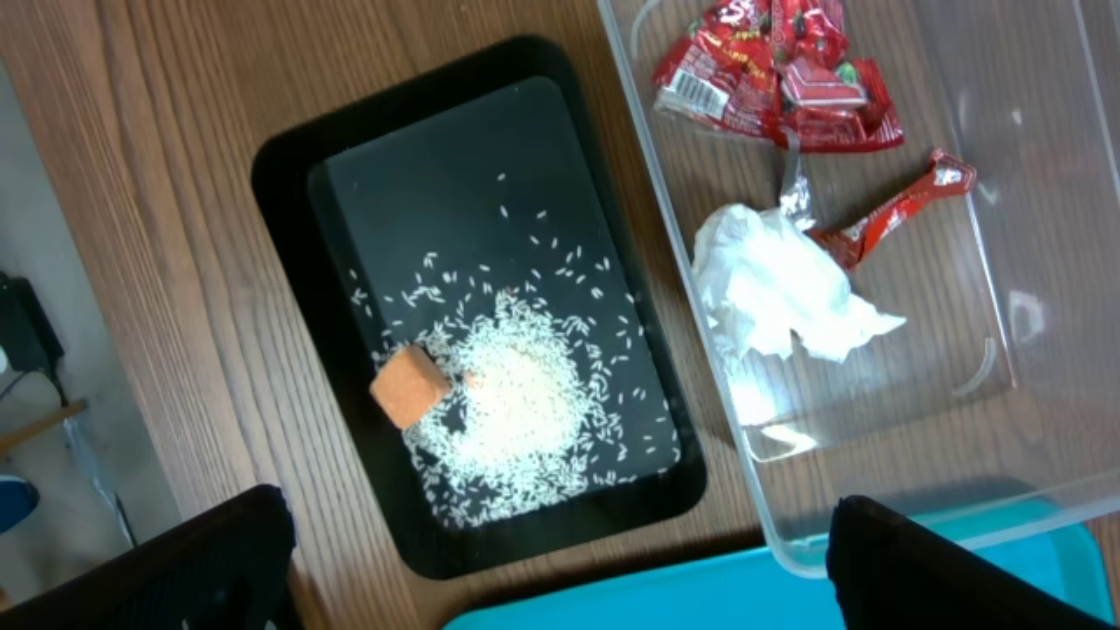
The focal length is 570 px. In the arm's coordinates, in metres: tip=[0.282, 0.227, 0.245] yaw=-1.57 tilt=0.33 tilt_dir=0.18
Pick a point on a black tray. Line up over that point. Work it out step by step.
Black tray: at (398, 198)
Going straight down, the gripper lands at: (586, 321)
Error right in the picture ≈ -0.114 m
Error up in the picture ≈ 0.072 m
Picture right, in the arm's axes = (cos(yaw), sin(yaw)) = (cos(-1.57), sin(-1.57)) = (0.001, -1.000)
Picture up, in the arm's axes = (-sin(yaw), cos(yaw)) = (1.000, 0.001)
Move = error right * picture right + error up * picture up = -0.114 * (0.001, -1.000) + 0.072 * (1.000, 0.001) = (0.072, 0.114) m
Target = tip + move = (0.282, 0.227) + (0.072, 0.114) = (0.354, 0.341) m
Distance to move = sqrt(0.072^2 + 0.114^2) = 0.135 m
Lined up before the move (within 0.02 m)? 0.135 >= 0.02, so no
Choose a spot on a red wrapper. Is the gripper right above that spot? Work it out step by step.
Red wrapper: at (947, 181)
Going straight down, the gripper lands at: (586, 321)
Error right in the picture ≈ 0.190 m
Error up in the picture ≈ 0.081 m
Picture right, in the arm's axes = (cos(yaw), sin(yaw)) = (cos(-1.57), sin(-1.57)) = (0.001, -1.000)
Picture up, in the arm's axes = (-sin(yaw), cos(yaw)) = (1.000, 0.001)
Move = error right * picture right + error up * picture up = 0.190 * (0.001, -1.000) + 0.081 * (1.000, 0.001) = (0.081, -0.190) m
Target = tip + move = (0.282, 0.227) + (0.081, -0.190) = (0.363, 0.037) m
Distance to move = sqrt(0.081^2 + (-0.190)^2) = 0.207 m
Lined up (within 0.02 m)? 0.207 >= 0.02, so no
